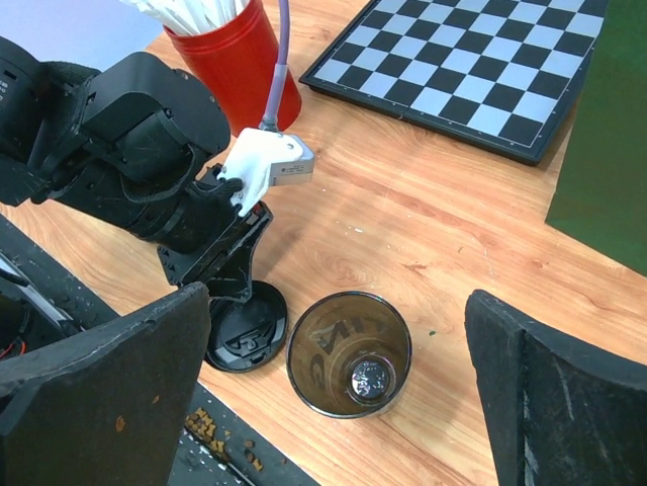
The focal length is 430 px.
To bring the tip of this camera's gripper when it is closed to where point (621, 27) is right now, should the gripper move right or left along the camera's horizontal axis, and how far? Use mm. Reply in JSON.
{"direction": "right", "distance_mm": 156}

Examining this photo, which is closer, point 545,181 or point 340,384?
point 340,384

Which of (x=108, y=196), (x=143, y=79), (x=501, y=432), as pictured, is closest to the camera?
(x=501, y=432)

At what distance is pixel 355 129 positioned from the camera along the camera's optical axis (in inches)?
20.69

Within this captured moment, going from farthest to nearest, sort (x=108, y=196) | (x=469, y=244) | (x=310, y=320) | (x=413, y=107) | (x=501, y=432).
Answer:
(x=413, y=107)
(x=469, y=244)
(x=310, y=320)
(x=108, y=196)
(x=501, y=432)

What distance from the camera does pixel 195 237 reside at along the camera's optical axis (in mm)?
332

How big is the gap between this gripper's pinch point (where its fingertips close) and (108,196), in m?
0.203

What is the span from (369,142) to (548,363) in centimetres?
45.1

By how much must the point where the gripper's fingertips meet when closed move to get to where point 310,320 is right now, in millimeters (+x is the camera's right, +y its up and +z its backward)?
(-13, -40, -176)

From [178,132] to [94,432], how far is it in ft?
0.637

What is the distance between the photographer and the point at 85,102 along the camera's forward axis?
25.4 cm

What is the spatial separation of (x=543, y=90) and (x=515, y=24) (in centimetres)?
11.8

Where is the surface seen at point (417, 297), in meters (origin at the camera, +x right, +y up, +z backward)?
(0.088, -0.051, -0.403)

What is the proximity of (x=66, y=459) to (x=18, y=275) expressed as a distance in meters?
0.579

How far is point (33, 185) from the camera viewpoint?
0.258 m

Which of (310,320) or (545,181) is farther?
(545,181)

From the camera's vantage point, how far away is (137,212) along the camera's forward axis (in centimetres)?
30.1

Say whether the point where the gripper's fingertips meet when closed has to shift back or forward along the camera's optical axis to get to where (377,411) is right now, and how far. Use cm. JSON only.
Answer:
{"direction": "forward", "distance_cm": 15.0}

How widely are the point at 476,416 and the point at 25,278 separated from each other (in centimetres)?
54.9

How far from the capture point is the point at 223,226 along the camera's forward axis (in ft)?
1.101

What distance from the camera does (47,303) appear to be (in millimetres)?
521

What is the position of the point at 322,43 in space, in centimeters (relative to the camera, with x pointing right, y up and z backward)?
(0.0, 28.6, -61.9)

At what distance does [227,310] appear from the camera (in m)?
0.437

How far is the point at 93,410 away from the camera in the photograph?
8.7 centimetres

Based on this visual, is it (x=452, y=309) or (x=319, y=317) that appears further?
(x=452, y=309)

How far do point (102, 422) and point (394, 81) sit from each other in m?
0.505

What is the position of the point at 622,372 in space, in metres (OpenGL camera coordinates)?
(0.052, -0.022, -0.071)
